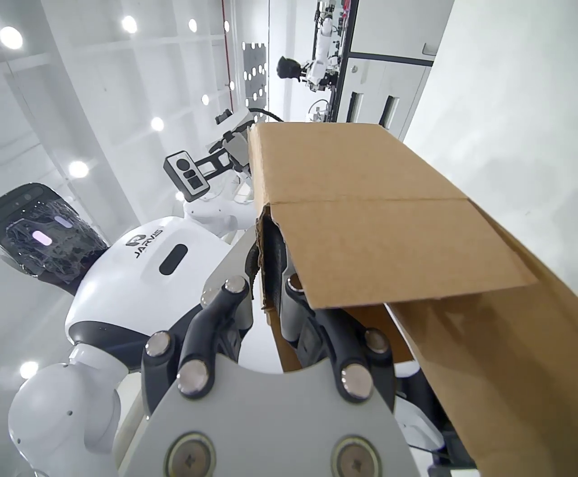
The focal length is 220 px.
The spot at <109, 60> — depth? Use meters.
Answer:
2.98 meters
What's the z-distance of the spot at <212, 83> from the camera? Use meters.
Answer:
5.10 meters
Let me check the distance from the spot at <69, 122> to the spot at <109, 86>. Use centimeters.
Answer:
84 centimeters
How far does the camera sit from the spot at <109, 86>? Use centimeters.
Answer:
304 centimeters
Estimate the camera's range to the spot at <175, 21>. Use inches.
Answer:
155 inches
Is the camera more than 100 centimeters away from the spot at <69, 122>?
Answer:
yep
